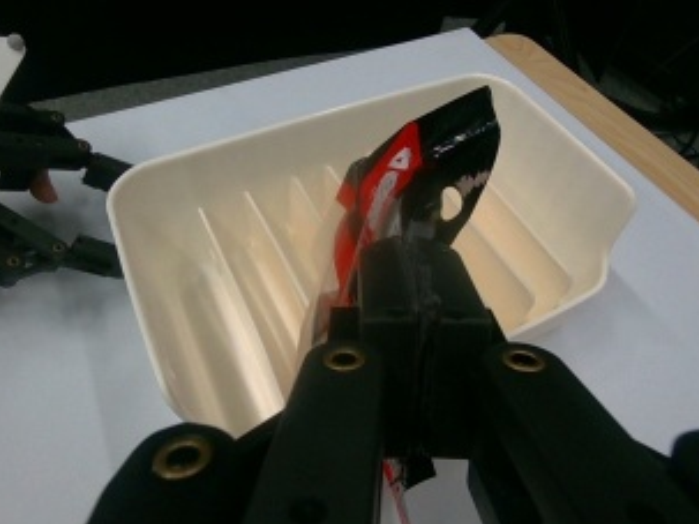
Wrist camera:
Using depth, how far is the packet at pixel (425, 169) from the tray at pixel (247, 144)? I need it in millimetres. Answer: 156 mm.
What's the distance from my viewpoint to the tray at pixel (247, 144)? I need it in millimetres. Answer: 259 mm.
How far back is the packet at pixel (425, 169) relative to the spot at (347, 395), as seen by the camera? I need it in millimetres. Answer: 60 mm.
